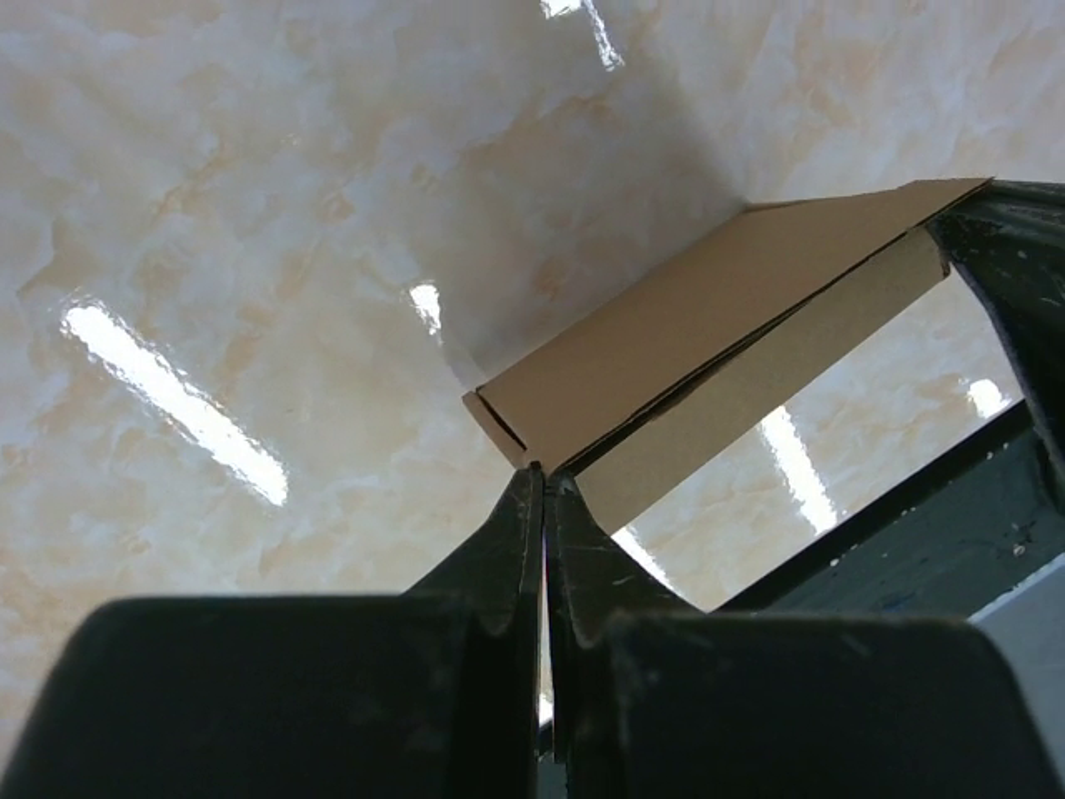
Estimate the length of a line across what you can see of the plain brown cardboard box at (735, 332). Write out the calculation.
True size ≈ 12.8 cm
Opposite edges: (541, 462), (966, 180)
Size in the image = sqrt((966 - 541)^2 + (462 - 180)^2) = 510 px
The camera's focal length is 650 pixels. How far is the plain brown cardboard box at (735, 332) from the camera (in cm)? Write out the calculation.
Depth = focal length * true size / size in the image = 650 * 12.8 / 510 = 16.3 cm
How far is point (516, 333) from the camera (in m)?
0.247
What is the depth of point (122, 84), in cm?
18.2
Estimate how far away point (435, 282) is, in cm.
23.0
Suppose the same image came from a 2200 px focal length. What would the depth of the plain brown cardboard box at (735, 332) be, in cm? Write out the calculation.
Depth = focal length * true size / size in the image = 2200 * 12.8 / 510 = 55.2 cm
